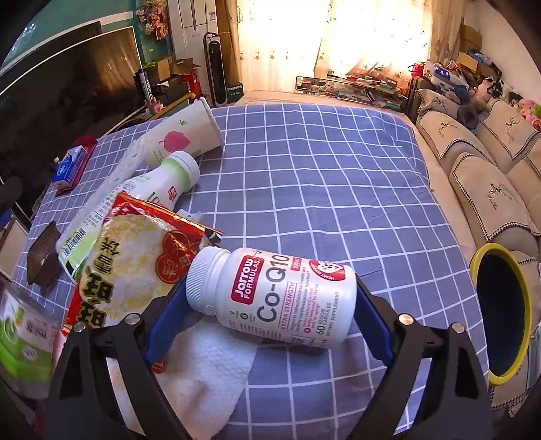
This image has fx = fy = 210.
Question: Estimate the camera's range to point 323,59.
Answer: approx. 1846 mm

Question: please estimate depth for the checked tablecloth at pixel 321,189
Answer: approx. 194 mm

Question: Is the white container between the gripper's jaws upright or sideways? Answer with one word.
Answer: Sideways

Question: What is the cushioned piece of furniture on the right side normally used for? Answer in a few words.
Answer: Sitting on

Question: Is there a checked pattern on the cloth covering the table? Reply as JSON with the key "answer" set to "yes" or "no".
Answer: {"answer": "yes"}

